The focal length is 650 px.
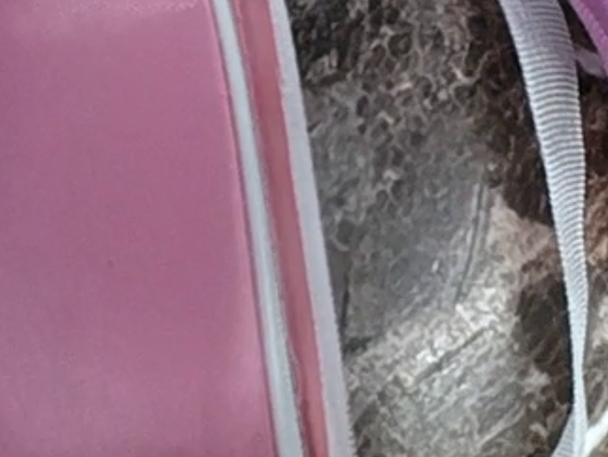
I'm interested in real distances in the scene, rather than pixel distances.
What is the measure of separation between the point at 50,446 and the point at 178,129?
0.063 meters

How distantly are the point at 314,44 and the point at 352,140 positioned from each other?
0.019 meters

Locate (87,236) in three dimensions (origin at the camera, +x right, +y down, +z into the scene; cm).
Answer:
(-3.7, 0.2, 10.7)

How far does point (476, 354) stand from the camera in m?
0.124

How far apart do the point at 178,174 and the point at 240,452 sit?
4.8cm

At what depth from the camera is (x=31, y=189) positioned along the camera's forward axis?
106 mm

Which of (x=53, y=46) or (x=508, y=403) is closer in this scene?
(x=53, y=46)

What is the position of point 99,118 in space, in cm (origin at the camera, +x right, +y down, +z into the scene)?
(-3.5, -1.9, 10.6)

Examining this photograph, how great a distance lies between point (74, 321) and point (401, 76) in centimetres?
7.4

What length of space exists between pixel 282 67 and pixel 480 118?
0.040 metres

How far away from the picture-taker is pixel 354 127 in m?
0.118

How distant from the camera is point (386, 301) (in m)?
0.122

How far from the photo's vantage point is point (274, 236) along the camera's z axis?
11.0 centimetres

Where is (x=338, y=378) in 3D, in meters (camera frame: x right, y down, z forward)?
(0.007, 0.028, 0.118)

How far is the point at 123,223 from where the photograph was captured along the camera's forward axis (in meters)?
0.107

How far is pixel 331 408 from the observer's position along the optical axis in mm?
114

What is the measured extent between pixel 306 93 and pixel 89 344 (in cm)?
6.0

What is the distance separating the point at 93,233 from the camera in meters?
0.107

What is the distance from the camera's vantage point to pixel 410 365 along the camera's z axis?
123 mm

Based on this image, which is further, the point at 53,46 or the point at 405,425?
the point at 405,425
